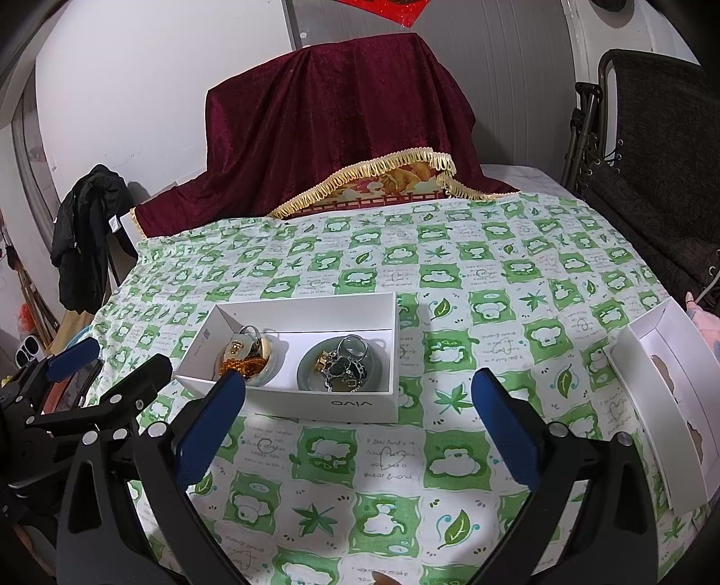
Q: Please tell me the depth of the white box at x=314, y=399 as seen from the camera.
A: It's about 6.7 inches away.
Q: Please tell me the depth of the spot at x=298, y=236 as seen from the camera.
A: It's about 16.8 inches away.
Q: Please tell me the depth of the counter at x=450, y=454 as seen from the camera.
A: It's about 6.1 inches away.
Q: Please tell me the depth of the jewelry at x=343, y=366 as seen from the camera.
A: It's about 8.4 inches away.
